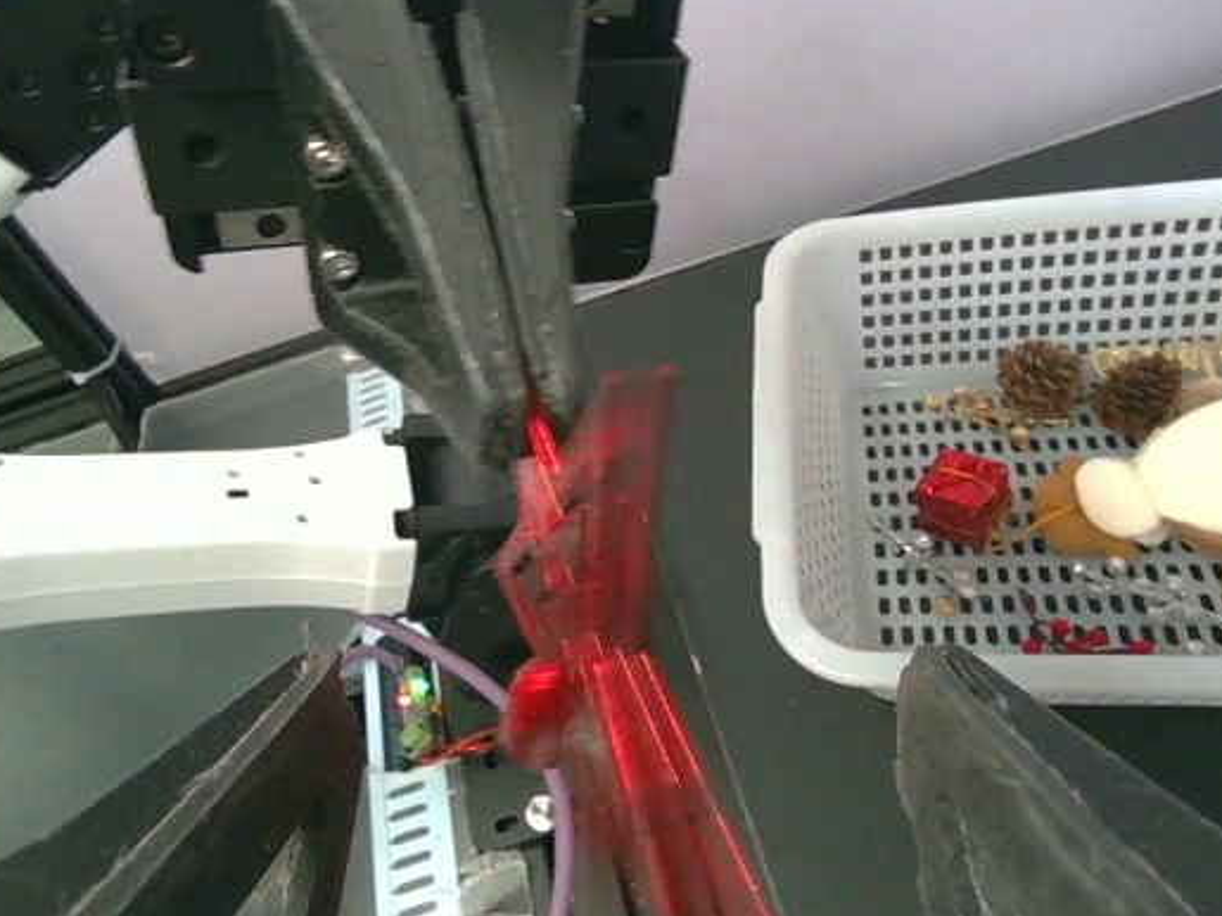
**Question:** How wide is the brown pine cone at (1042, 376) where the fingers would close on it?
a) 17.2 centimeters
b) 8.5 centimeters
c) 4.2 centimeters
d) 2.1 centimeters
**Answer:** c) 4.2 centimeters

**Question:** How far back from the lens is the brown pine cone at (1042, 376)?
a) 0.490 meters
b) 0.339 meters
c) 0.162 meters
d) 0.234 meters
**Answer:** a) 0.490 meters

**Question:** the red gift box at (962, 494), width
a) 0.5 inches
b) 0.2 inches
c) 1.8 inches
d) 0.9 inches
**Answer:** c) 1.8 inches

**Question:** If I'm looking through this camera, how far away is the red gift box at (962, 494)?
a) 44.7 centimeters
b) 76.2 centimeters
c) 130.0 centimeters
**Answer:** a) 44.7 centimeters

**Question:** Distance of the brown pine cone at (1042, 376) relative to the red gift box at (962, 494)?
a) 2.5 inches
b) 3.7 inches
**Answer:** b) 3.7 inches

